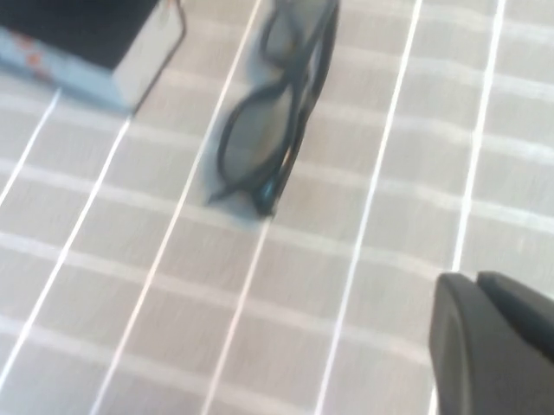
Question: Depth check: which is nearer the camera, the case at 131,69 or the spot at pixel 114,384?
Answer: spot at pixel 114,384

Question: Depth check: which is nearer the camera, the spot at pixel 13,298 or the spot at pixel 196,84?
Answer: spot at pixel 13,298

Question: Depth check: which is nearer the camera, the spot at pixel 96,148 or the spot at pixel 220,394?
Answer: spot at pixel 220,394

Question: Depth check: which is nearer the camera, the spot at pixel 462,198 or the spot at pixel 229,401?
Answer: spot at pixel 229,401

